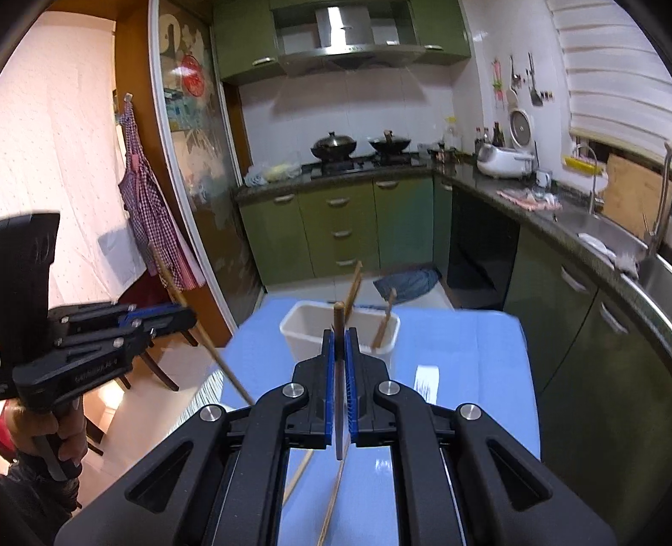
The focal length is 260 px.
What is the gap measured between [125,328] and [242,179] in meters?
1.856

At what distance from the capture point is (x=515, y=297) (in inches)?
33.40

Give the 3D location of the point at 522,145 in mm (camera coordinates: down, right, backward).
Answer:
(-735, 1074, -1093)

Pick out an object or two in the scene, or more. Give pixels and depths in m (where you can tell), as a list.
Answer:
- holder [305,335]
- wooden chair [154,365]: 1.127 m
- hanging checked apron [150,208]: 0.955 m

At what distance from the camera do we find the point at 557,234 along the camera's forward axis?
0.575 meters

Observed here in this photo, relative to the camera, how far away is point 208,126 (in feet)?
4.087

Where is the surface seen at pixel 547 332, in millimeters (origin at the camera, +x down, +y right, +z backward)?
(197, 705, -649)

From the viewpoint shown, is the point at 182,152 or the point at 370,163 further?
the point at 370,163

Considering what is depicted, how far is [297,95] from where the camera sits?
168.9 centimetres

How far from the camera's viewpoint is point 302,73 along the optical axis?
1.521 metres

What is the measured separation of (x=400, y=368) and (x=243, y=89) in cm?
219.9

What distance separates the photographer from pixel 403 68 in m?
1.576

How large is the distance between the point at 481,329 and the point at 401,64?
1992mm

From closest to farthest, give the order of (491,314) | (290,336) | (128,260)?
1. (290,336)
2. (491,314)
3. (128,260)

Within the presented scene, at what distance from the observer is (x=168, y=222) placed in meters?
1.035

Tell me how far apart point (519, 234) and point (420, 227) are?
97.1 cm

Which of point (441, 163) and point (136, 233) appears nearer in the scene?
point (136, 233)

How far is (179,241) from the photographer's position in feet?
3.537
